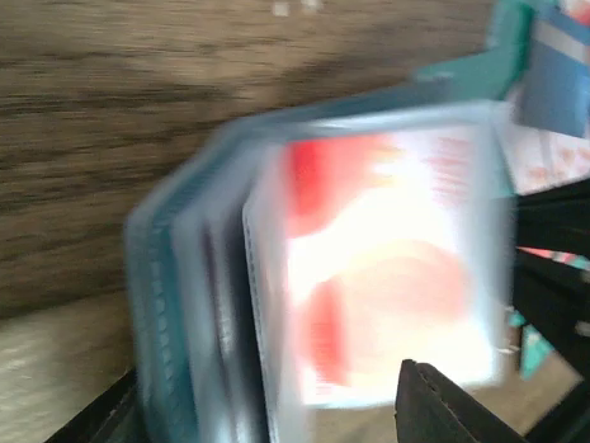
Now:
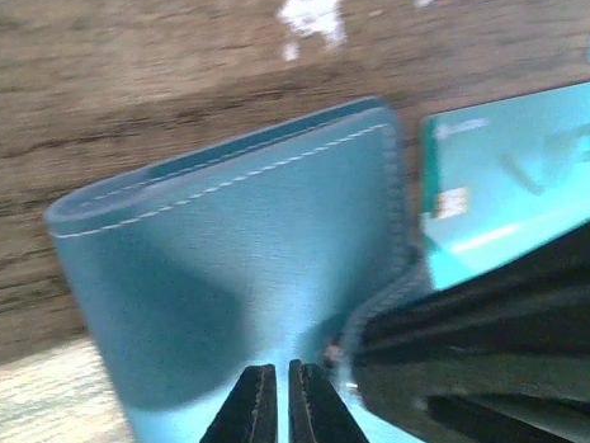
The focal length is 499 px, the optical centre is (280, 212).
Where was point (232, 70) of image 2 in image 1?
[239, 16]
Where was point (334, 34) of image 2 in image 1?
[312, 1]
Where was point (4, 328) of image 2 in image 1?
[46, 215]
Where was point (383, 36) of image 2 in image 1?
[345, 8]
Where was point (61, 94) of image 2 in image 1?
[112, 13]
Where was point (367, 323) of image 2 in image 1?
moved
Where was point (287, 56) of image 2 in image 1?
[278, 12]
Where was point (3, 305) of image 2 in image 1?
[48, 193]
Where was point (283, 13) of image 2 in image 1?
out of view
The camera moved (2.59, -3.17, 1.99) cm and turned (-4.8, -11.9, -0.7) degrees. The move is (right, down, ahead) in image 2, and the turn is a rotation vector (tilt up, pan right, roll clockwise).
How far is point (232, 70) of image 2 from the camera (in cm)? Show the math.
In image 1: (239, 16)
Lens distortion: small
With the camera's turn undone = (239, 16) rotated by (4.8, 11.9, 0.7) degrees = (346, -35)
Parallax in x = 346 − 232 = 114 px
Pixels from centre = 346 − 280 = 66 px
Depth = (focal length × move right − pixels from centre × move ahead) ÷ parallax = (499 × 2.59 − 66 × 1.99) ÷ 114 = (1292.41 − 131.34) ÷ 114 = 1161.07 ÷ 114 = 10.2 cm
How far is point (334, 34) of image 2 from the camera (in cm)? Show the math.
In image 1: (312, 1)
Lens distortion: small
With the camera's turn undone = (312, 1) rotated by (4.8, 11.9, 0.7) degrees = (426, -58)
Parallax in x = 426 − 334 = 92 px
Pixels from centre = 426 − 280 = 146 px
Depth = (focal length × move right − pixels from centre × move ahead) ÷ parallax = (499 × 2.59 − 146 × 1.99) ÷ 92 = (1292.41 − 290.54) ÷ 92 = 1001.87 ÷ 92 = 10.9 cm
